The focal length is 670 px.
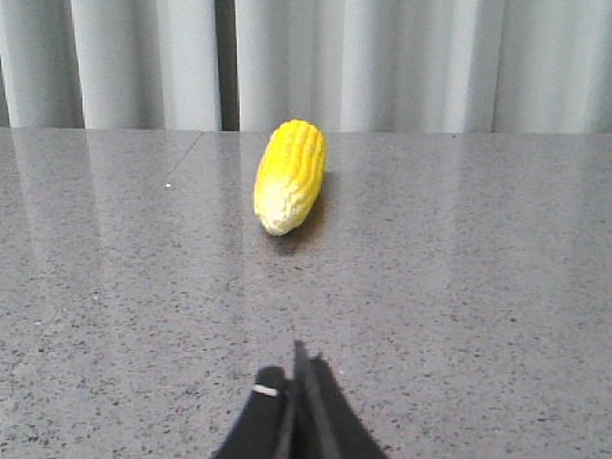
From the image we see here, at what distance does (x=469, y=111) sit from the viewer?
716mm

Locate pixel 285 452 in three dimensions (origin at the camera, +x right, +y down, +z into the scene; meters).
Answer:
(-0.003, 0.028, 0.084)

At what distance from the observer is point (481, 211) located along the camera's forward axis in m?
0.492

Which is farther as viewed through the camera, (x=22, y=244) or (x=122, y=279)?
(x=22, y=244)

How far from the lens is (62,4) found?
73.0 cm

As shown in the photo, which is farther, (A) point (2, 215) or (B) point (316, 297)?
(A) point (2, 215)

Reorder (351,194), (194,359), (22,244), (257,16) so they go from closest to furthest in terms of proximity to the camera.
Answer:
(194,359)
(22,244)
(351,194)
(257,16)

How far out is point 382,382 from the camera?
0.292 m

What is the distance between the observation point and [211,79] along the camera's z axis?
0.725m

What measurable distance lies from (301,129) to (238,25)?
23.7 centimetres

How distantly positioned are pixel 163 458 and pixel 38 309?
0.470ft

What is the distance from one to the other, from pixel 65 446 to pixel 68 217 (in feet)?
0.840

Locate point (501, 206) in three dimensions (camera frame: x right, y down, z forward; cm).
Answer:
(14.6, -1.7, 50.4)

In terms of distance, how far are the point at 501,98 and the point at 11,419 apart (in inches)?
24.16

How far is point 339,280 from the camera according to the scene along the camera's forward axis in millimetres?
386

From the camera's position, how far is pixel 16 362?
0.305 meters

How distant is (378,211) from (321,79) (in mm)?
284

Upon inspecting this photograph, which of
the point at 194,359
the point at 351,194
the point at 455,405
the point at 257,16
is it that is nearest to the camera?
the point at 455,405

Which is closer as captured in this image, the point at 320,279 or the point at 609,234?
the point at 320,279

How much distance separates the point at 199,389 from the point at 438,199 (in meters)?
0.288

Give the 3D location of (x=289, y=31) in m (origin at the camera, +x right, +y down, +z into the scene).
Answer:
(-0.018, -0.212, 0.718)

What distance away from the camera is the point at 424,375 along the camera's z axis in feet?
0.978

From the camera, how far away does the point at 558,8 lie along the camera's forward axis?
0.690 metres
